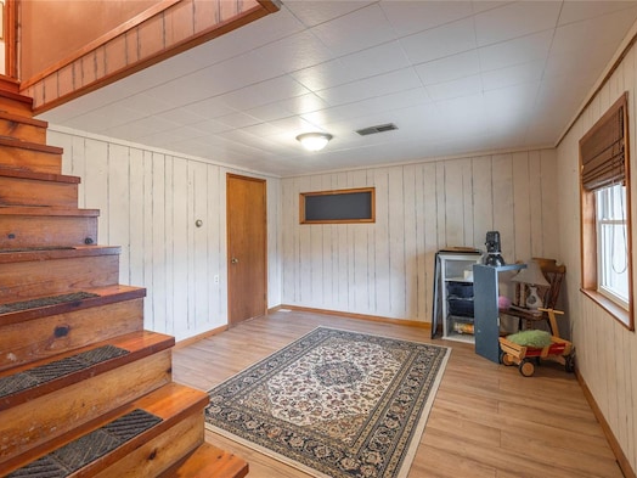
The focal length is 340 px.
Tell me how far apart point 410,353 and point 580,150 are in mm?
2415

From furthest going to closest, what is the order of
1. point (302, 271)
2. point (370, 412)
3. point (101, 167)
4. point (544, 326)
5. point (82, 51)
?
1. point (302, 271)
2. point (544, 326)
3. point (101, 167)
4. point (370, 412)
5. point (82, 51)

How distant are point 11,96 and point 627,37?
3.68 m

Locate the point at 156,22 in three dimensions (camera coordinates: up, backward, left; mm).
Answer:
(1131, -1701, 852)

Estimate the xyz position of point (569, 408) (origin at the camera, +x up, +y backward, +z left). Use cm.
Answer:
(-127, -271, -187)

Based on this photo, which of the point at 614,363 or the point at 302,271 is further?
the point at 302,271

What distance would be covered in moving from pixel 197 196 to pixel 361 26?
324cm

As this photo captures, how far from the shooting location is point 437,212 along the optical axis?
465 centimetres

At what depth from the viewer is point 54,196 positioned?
1.78 meters

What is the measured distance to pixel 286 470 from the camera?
6.36 ft

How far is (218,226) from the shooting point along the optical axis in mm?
4564

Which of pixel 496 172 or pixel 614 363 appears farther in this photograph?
pixel 496 172

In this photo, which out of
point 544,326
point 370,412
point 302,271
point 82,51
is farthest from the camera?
point 302,271

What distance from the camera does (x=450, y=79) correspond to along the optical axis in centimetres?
215

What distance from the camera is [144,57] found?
172 cm

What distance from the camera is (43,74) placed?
2284mm

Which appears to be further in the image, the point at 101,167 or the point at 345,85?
the point at 101,167

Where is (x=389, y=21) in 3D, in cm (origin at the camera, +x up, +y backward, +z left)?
(95, -151, -30)

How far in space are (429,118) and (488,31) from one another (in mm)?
1285

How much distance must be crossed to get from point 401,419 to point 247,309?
10.2ft

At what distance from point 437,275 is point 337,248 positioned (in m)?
1.57

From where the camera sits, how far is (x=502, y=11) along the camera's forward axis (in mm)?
1493

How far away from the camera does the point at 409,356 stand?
145 inches
